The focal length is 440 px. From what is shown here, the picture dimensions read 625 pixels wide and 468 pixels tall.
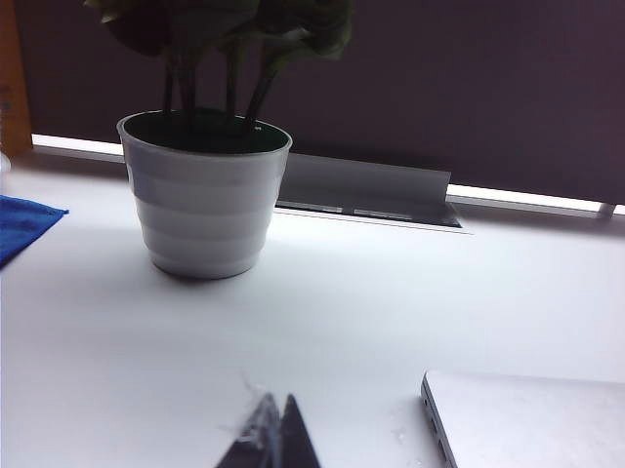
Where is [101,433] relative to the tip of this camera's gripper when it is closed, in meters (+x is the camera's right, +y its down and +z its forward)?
(-0.121, 0.080, 0.169)

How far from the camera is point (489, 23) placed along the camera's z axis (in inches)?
25.02

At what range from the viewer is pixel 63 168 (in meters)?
0.640

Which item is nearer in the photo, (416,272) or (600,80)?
(416,272)

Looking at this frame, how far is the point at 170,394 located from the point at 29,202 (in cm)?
33.5

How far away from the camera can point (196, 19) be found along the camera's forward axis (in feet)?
1.024

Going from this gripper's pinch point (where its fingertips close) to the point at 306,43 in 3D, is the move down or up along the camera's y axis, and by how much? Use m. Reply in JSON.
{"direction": "up", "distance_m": 0.180}

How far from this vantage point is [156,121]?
43.6 cm

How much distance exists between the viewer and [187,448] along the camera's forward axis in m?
0.263

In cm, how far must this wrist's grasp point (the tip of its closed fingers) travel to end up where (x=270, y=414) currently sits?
21.4

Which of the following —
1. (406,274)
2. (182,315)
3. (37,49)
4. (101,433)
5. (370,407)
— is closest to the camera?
(101,433)

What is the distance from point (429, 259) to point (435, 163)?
0.835ft

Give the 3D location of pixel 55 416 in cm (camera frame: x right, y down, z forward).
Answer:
(-16.1, 11.0, 26.9)

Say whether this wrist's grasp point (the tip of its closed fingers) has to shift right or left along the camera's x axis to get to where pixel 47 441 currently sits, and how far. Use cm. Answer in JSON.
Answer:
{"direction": "left", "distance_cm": 14.7}

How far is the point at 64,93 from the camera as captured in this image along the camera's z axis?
0.665m

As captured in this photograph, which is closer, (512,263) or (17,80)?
(512,263)

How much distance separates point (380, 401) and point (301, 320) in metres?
0.104

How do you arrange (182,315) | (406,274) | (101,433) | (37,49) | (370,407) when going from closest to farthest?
(101,433) → (370,407) → (182,315) → (406,274) → (37,49)

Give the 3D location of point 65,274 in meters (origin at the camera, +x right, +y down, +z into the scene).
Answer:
(-0.230, 0.036, 0.402)

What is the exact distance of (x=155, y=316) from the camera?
366 millimetres

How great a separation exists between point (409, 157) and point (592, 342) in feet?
1.304

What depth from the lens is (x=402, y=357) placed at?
0.363 meters

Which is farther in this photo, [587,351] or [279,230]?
[279,230]

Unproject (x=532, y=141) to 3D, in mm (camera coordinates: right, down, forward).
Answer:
(342, -151, 718)

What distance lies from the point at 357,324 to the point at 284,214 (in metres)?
0.240

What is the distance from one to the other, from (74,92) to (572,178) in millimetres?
804

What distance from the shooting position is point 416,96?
680mm
